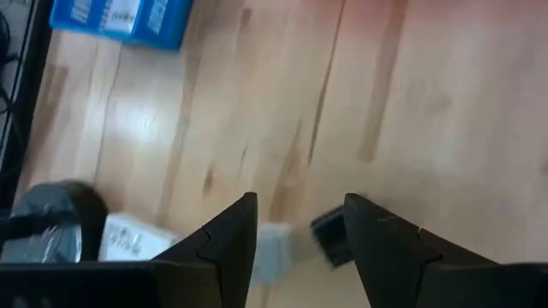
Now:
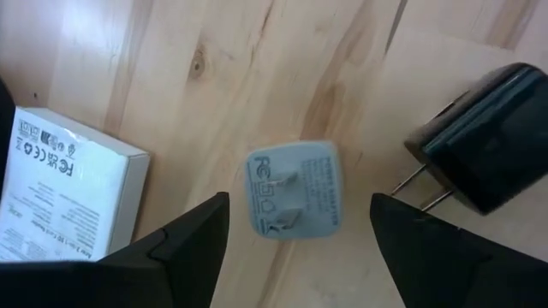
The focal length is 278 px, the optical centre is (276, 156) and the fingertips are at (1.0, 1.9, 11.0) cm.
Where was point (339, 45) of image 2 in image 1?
[284, 165]
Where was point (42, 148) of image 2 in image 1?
[121, 240]
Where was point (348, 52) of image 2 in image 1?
[289, 169]
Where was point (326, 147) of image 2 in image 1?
[282, 229]
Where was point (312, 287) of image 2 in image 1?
out of view
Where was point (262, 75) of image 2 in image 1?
[245, 184]
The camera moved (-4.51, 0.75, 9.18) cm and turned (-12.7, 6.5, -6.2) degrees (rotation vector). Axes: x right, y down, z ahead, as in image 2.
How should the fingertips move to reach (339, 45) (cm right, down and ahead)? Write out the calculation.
In image 1: (284, 165)
Lens distortion: small
Without the rotation = (284, 165) rotated by (12.7, -6.5, 6.2) degrees = (255, 102)
Shift in x = 255 − 339 = -84 px
Pixels from centre = 255 − 276 = -21 px
Depth = (focal length × move right − pixels from centre × move ahead) / shift = (278 × (-4.51) − (-21) × 9.18) / (-84) = (-1253.78 − (-192.78)) / (-84) = -1061 / (-84) = 12.6 cm
Right of the camera = (x − centre x) × depth / focal length = (339 − 276) × 12.6 / 278 = 2.9 cm
Down from the camera = (y − centre y) × depth / focal length = (45 − 156) × 12.6 / 278 = -5.0 cm
From the fingertips = (right, down, depth) − fingertips = (2.9, -5.0, 12.6) − (1.0, 1.9, 11.0) = (1.9, -6.9, 1.6) cm
Would the fingertips close on that exact spot? no
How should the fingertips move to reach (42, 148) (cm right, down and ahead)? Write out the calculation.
In image 1: (121, 240)
Lens distortion: small
Without the rotation = (121, 240) rotated by (12.7, -6.5, 6.2) degrees = (78, 160)
Shift in x = 78 − 42 = 36 px
Pixels from centre = 78 − 276 = -198 px
Depth = (focal length × move right − pixels from centre × move ahead) / shift = (278 × (-4.51) − (-198) × 9.18) / 36 = (-1253.78 − (-1817.64)) / 36 = 563.86 / 36 = 15.7 cm
Right of the camera ≈ -13.4 cm
Down from the camera ≈ -0.5 cm
From the fingertips = (right, down, depth) − fingertips = (-13.4, -0.5, 15.7) − (1.0, 1.9, 11.0) = (-14.4, -2.4, 4.7) cm
Would the fingertips close on that exact spot? no
